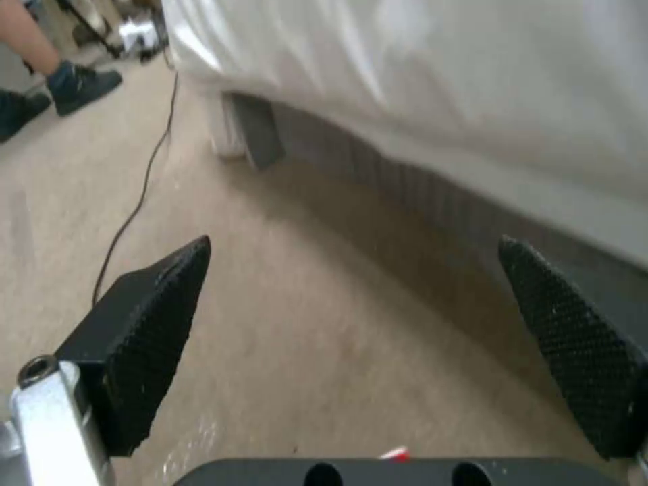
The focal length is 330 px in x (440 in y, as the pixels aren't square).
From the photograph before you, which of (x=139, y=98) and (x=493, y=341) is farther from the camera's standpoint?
(x=139, y=98)

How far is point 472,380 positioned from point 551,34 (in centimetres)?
36.4

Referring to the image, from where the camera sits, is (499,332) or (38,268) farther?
(38,268)

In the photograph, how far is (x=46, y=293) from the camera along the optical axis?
2.602 feet

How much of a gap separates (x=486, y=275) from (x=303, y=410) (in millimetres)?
344

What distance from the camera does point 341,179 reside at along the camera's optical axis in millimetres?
781

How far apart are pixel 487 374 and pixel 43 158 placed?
155.1 cm

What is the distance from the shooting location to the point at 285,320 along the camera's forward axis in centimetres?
59.5

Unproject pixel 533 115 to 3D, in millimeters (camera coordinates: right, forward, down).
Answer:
(149, 236, -69)

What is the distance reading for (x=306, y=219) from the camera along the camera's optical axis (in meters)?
0.732

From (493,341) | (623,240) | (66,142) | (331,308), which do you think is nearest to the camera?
(623,240)

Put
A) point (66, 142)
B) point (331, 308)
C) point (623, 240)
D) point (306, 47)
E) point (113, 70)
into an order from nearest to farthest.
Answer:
point (623, 240) → point (306, 47) → point (331, 308) → point (66, 142) → point (113, 70)

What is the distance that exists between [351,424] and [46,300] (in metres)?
0.771

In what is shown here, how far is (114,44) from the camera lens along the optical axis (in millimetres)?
1780

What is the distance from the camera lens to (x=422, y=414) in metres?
0.458

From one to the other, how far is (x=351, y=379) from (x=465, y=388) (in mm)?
163

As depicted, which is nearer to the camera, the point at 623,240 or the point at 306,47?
the point at 623,240

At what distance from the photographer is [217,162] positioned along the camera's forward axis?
0.949m

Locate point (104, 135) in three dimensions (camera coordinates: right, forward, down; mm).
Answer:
(-833, 1228, -306)

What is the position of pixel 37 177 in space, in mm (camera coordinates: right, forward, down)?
(-1017, 1147, -176)

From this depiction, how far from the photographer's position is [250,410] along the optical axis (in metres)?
0.515

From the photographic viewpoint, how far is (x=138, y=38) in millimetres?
1650

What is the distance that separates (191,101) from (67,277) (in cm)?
64.3
